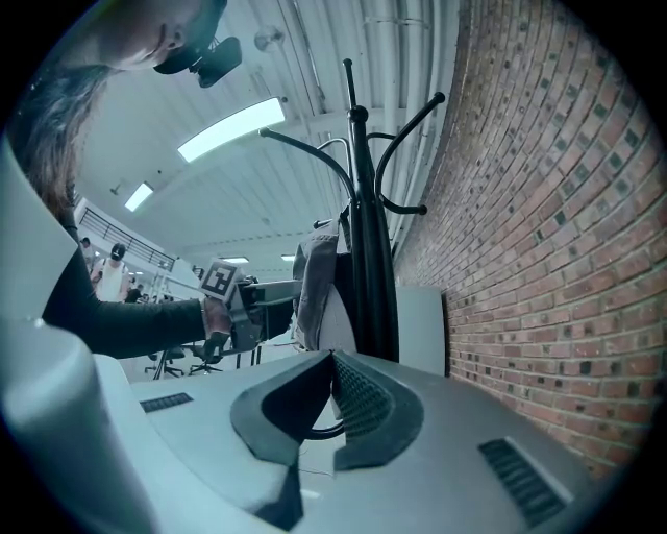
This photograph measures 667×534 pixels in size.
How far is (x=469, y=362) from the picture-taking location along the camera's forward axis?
711 mm

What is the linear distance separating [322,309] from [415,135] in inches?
60.23

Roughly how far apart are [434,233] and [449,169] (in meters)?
0.593

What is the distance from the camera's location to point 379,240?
0.664 ft

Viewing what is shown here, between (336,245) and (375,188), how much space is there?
0.374 feet

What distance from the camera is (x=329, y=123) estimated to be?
1092 millimetres

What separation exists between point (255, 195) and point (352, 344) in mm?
2596

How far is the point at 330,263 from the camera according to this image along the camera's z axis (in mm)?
196

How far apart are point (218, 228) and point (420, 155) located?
3.694 meters

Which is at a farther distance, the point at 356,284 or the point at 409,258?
the point at 409,258

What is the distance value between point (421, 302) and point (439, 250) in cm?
52.8

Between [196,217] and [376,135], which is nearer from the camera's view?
[376,135]

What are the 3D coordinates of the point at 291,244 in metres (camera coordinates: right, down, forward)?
(-0.921, -0.495, 3.307)

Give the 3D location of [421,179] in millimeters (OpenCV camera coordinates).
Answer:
(937, -939, 1433)

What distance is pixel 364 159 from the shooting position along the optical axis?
0.168m

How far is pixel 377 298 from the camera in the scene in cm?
18.2

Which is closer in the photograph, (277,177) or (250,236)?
(277,177)

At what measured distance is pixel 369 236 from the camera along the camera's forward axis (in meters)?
0.207

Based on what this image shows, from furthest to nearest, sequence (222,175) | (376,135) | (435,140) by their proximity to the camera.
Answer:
(222,175) → (435,140) → (376,135)

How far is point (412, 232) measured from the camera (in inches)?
79.91

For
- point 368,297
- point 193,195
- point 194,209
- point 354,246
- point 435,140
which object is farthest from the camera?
point 194,209

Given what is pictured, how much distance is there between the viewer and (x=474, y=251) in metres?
0.765

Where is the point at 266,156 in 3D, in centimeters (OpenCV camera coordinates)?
(-80.0, -130.8, 155.5)
